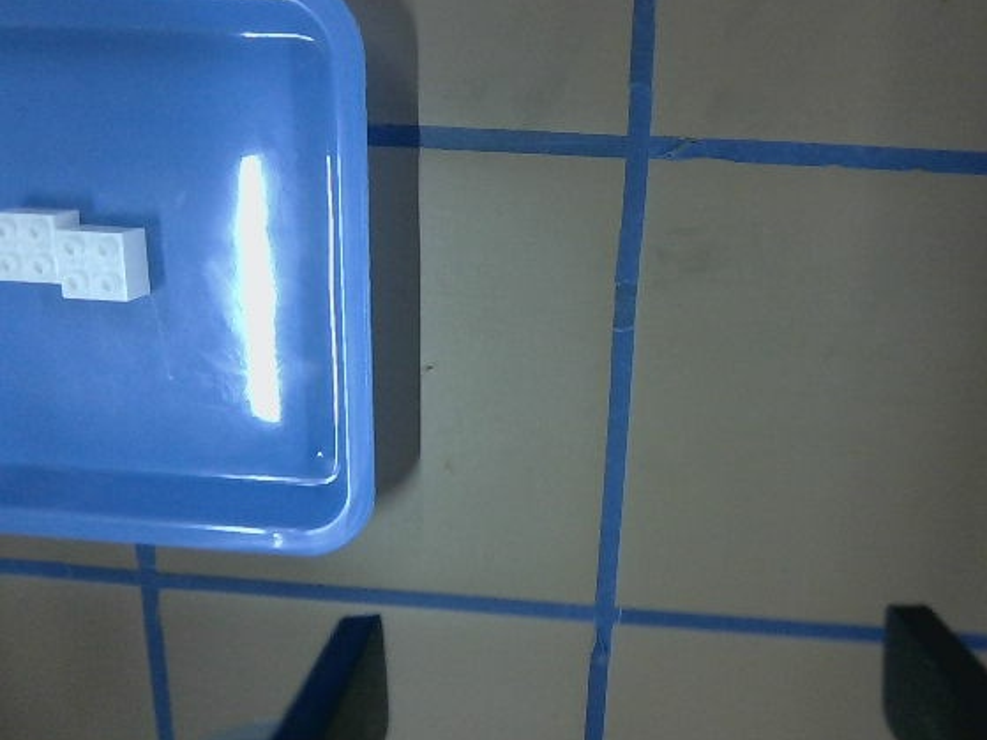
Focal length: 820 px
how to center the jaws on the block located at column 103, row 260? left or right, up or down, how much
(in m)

0.225 m to the left / 0.066 m up

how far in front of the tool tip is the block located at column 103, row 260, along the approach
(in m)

Approximately 0.223 m

